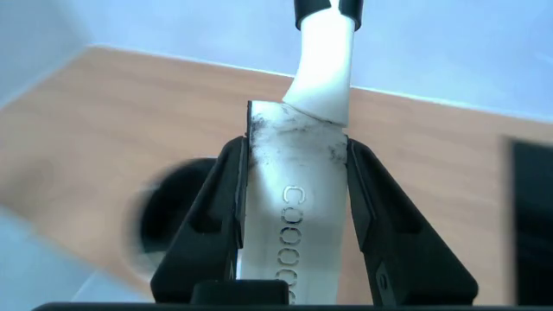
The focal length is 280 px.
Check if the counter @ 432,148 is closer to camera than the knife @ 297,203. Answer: no
